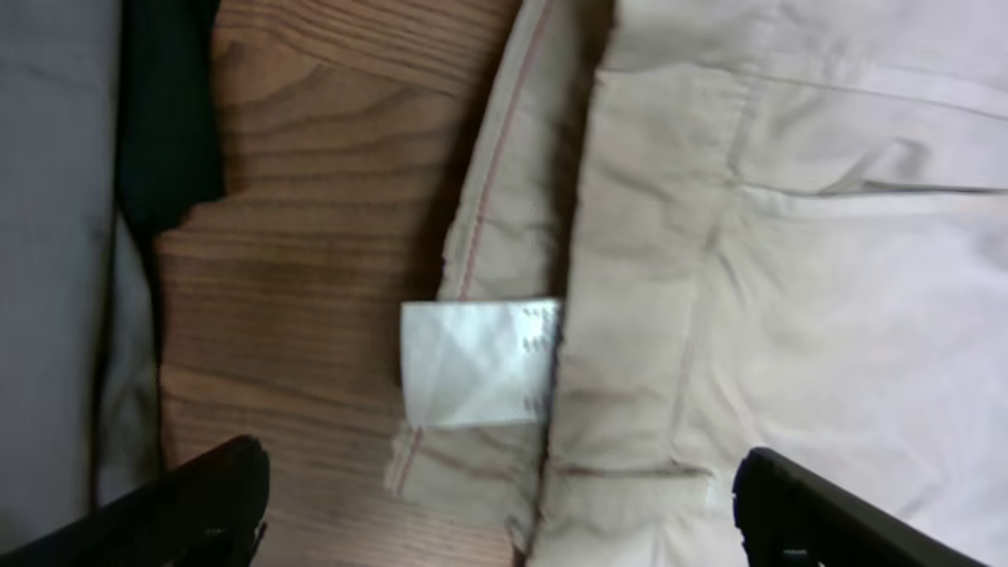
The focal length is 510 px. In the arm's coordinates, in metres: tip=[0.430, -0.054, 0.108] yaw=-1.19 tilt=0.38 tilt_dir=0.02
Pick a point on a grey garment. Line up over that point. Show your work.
Grey garment: pixel (79, 388)
Going straight down, the gripper lands at: (464, 339)
Gap right in the image ≈ -0.126 m
Gap up in the image ≈ -0.008 m
Image right, in the arm's axes = (cos(yaw), sin(yaw)) = (cos(-1.19), sin(-1.19)) = (0.372, -0.928)
Image up, in the arm's axes = (-sin(yaw), cos(yaw)) = (0.928, 0.372)
Move = gap right · image right + gap up · image up = -0.126 · (0.372, -0.928) + (-0.008) · (0.928, 0.372) = (-0.054, 0.114) m
Goal = tip + move = (0.430, -0.054) + (-0.054, 0.114) = (0.376, 0.060) m
Length of the move = √((-0.054)² + 0.114²) = 0.126 m
Lined up already (within 0.02 m)? 0.126 ≥ 0.02, so no
